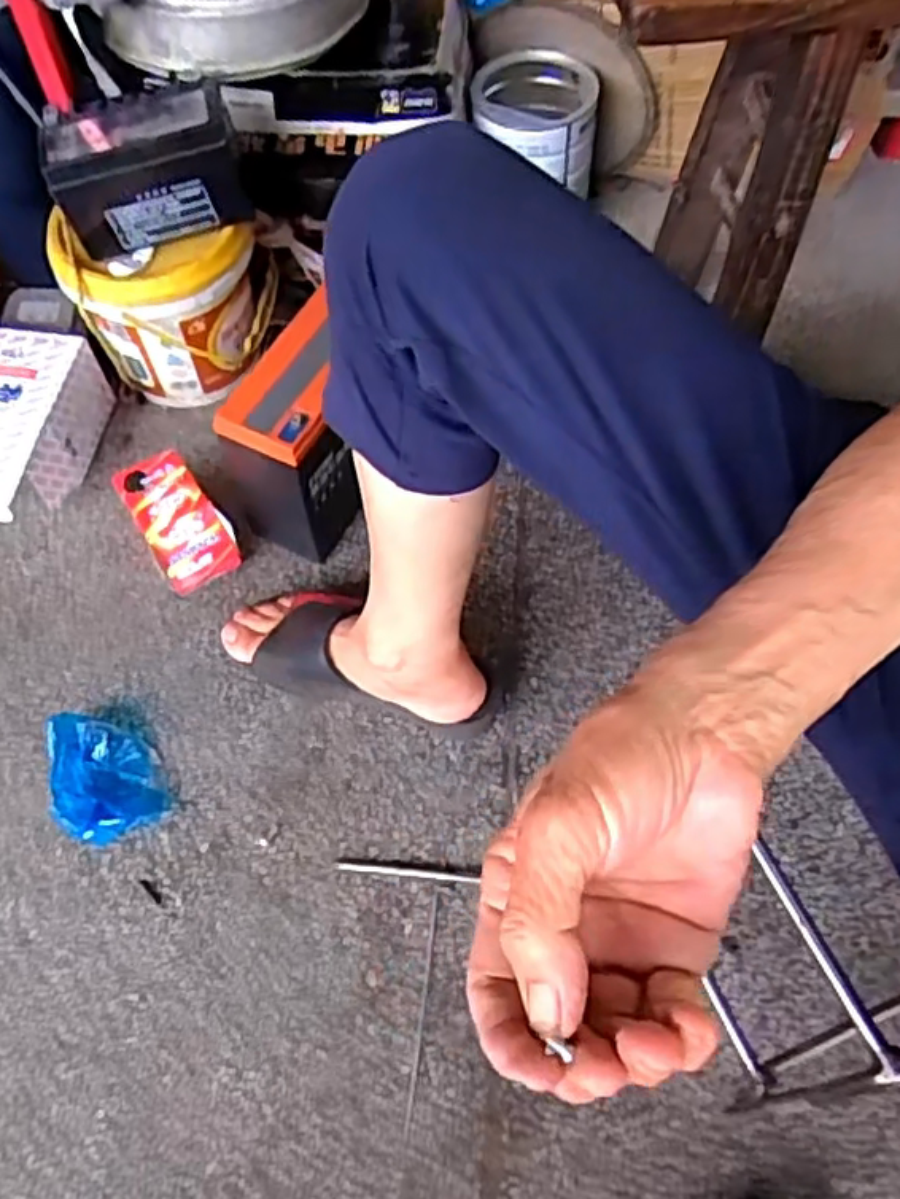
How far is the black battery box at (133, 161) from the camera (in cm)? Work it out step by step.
Edge pixels: (49, 193), (235, 145)
True size ≈ 16.2 cm
Size in pixels = √((235 - 49)² + (193 - 145)²) = 192 px
Focal length ≈ 900 px
Depth = focal length × true size / size in pixels = 900 × 16.2 / 192 = 75.9 cm
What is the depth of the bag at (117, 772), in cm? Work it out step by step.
Edge pixels: (104, 716), (104, 846)
True size ≈ 10.3 cm
Size in pixels = 846 - 716 = 130 px
Depth = focal length × true size / size in pixels = 900 × 10.3 / 130 = 71.3 cm
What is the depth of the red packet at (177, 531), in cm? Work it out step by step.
Edge pixels: (144, 459), (213, 580)
True size ≈ 12.5 cm
Size in pixels = √((213 - 144)² + (580 - 459)²) = 139 px
Depth = focal length × true size / size in pixels = 900 × 12.5 / 139 = 80.9 cm
